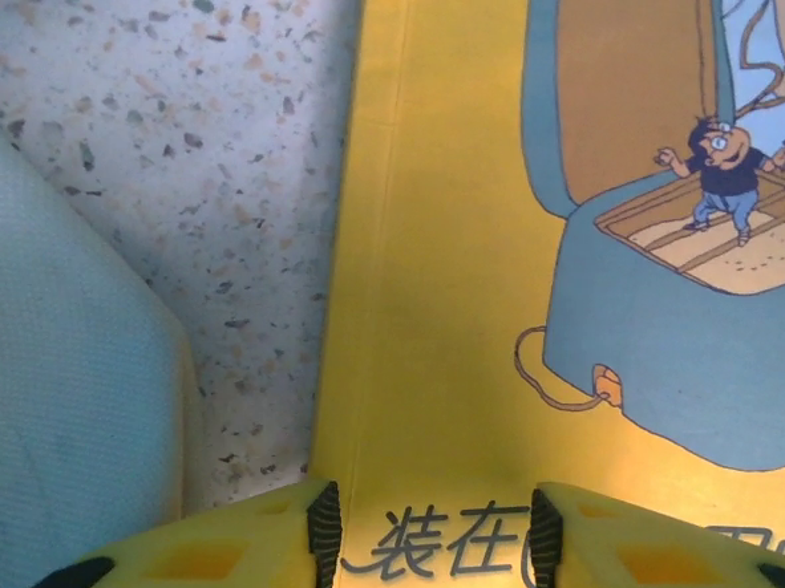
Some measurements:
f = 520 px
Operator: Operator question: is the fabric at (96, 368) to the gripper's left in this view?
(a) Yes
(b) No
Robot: a
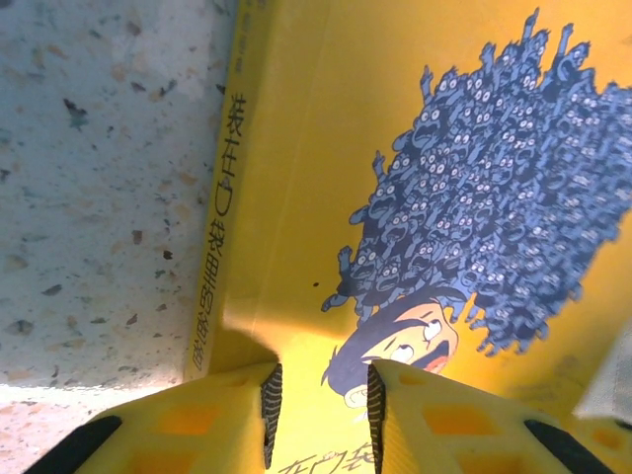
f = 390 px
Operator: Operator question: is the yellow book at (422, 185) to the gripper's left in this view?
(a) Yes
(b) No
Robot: b
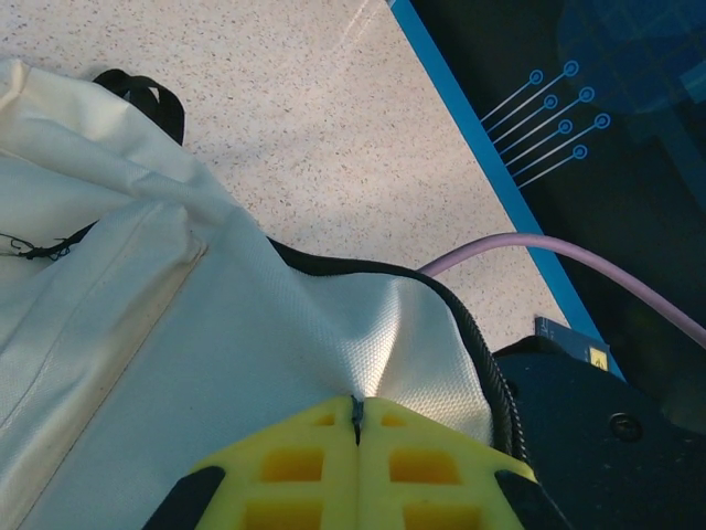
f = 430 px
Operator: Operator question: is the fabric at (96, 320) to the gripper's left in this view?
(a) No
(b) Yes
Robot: b
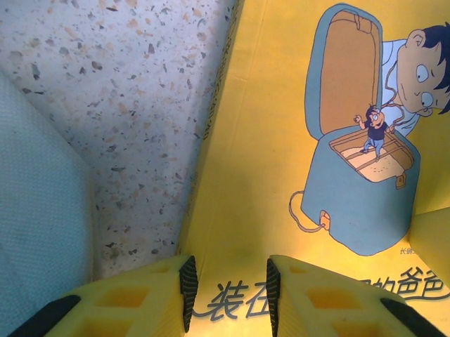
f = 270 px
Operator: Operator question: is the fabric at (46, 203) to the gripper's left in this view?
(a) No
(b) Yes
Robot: b
